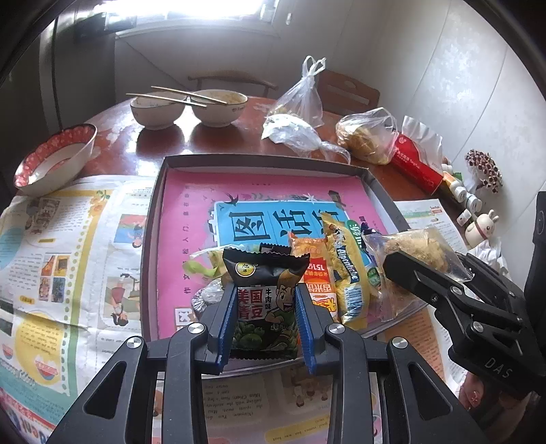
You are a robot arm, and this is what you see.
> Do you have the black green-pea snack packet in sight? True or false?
true
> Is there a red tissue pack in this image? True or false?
true
